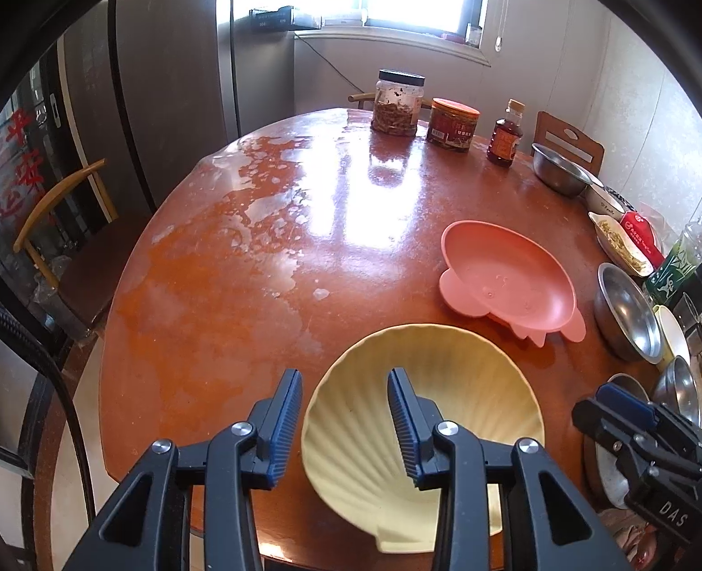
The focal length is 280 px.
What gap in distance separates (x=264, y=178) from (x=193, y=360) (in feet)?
0.87

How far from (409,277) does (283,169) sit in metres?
0.25

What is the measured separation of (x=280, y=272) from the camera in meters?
0.23

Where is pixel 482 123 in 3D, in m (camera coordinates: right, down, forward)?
(0.665, -0.836, 1.114)

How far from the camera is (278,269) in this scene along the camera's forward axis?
238 millimetres

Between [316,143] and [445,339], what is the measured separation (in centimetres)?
41.1

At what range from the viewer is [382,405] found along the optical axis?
0.16 m

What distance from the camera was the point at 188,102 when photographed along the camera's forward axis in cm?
61.8

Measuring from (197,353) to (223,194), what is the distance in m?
0.22

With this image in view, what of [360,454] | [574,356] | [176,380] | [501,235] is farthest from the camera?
[501,235]

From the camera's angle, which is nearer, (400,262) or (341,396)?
(341,396)

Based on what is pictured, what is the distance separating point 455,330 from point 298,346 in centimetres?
11.1

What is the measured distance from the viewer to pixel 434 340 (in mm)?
177

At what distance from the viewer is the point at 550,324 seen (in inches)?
7.85

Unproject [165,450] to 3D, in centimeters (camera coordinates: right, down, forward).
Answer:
(-5.5, 4.8, 5.7)

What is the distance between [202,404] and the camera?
15.4cm

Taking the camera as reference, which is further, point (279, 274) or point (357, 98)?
point (357, 98)

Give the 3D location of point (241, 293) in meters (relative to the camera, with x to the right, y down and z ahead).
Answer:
(-0.091, 0.006, 0.217)

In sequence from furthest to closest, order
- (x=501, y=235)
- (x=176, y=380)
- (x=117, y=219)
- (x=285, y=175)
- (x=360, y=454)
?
1. (x=117, y=219)
2. (x=285, y=175)
3. (x=501, y=235)
4. (x=176, y=380)
5. (x=360, y=454)

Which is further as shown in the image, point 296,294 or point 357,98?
point 357,98

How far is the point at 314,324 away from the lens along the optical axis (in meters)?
0.20

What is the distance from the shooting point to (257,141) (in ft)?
1.45

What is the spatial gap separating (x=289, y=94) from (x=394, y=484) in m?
1.43
